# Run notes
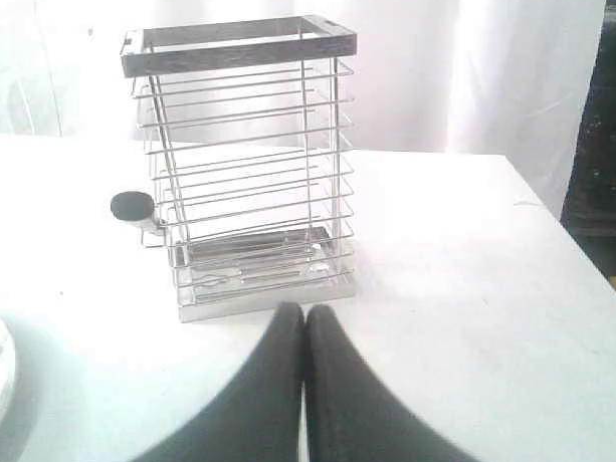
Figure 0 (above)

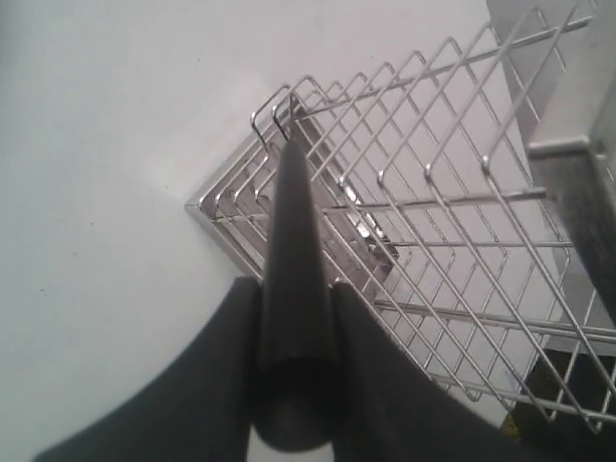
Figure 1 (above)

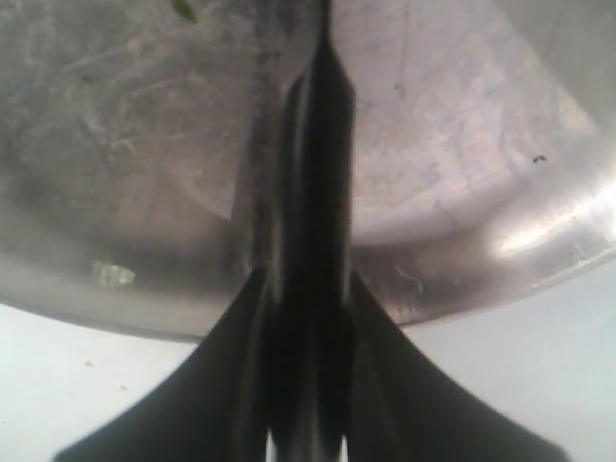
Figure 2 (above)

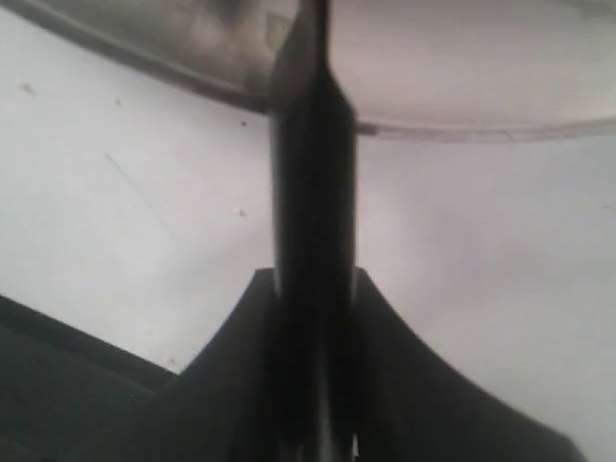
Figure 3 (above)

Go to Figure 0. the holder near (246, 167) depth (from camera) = 65 cm
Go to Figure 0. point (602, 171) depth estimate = 156 cm
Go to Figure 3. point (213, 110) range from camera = 12 cm
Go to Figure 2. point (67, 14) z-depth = 9 cm
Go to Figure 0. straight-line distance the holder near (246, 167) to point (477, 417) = 43 cm
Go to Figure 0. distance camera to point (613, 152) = 152 cm
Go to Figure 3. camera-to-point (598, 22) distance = 11 cm
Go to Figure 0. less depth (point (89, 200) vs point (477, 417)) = point (477, 417)
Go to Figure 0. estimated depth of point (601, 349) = 37 cm
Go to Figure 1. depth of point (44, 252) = 23 cm
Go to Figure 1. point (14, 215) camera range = 22 cm
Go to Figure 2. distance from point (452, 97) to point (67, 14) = 8 cm
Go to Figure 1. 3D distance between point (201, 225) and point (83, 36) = 11 cm
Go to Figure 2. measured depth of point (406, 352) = 8 cm
